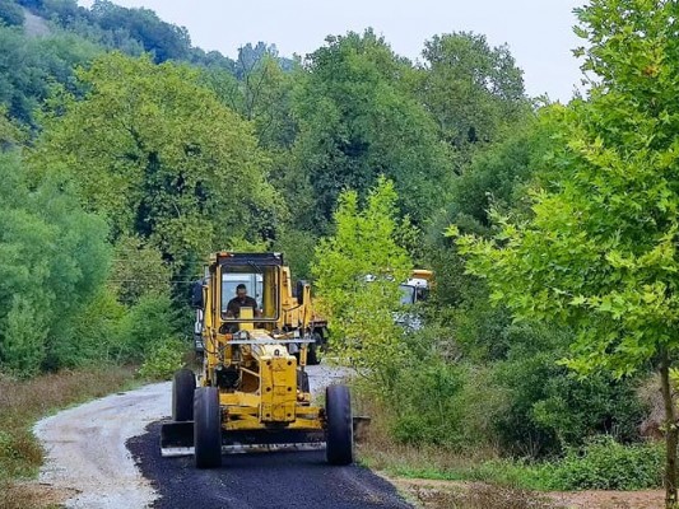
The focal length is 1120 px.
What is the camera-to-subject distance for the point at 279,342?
17.9m

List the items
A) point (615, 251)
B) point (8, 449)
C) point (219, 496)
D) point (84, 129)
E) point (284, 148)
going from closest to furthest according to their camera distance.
1. point (615, 251)
2. point (219, 496)
3. point (8, 449)
4. point (84, 129)
5. point (284, 148)

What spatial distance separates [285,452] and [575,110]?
9.41m

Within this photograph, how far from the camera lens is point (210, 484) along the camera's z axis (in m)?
15.5

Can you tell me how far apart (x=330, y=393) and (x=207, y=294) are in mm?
3571

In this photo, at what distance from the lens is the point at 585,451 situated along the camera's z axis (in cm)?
1857

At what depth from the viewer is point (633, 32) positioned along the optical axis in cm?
1039

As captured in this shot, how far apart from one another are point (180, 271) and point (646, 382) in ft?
110

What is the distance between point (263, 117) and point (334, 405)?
5271cm

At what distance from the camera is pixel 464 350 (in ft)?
91.2

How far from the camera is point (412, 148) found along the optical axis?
2351 inches

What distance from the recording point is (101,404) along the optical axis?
29668 mm

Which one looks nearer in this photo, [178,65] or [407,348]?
[407,348]

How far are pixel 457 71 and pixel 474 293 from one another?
1668 inches

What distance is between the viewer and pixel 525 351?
2225 centimetres

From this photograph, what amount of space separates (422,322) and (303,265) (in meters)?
18.1

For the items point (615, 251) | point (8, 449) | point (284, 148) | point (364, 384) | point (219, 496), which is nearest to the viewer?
point (615, 251)

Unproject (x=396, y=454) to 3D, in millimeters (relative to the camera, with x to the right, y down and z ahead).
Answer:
(969, 3390, 18820)

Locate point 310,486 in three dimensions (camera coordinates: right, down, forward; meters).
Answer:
(-0.40, 3.17, 15.21)

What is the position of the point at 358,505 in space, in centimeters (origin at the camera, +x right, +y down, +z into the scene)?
(24, 314, 1390)

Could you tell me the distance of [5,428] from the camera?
20.9 metres

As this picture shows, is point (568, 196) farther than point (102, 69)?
No

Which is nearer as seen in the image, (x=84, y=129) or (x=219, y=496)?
(x=219, y=496)
